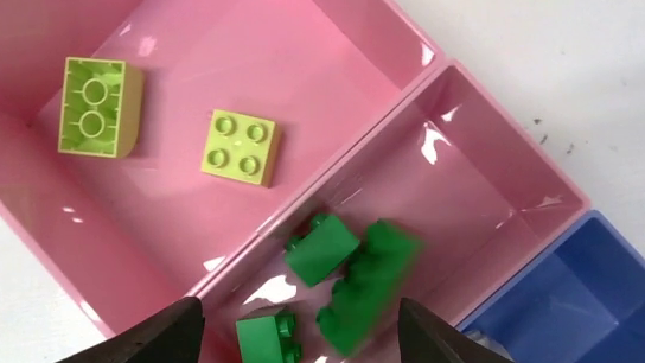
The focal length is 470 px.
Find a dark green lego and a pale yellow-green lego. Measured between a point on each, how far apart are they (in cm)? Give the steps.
Dark green lego: pixel (314, 254), depth ≈ 21.1 cm
Pale yellow-green lego: pixel (101, 100), depth ≈ 22.8 cm
Gap in the image plane ≈ 13.0 cm
Depth gap = 22.8 − 21.1 = 1.7 cm
Distance = √(gap in the image plane² + depth gap²) = √(13.0² + 1.7²) = 13.1 cm
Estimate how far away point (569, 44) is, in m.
0.230
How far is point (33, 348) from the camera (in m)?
0.262
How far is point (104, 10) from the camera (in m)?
0.232
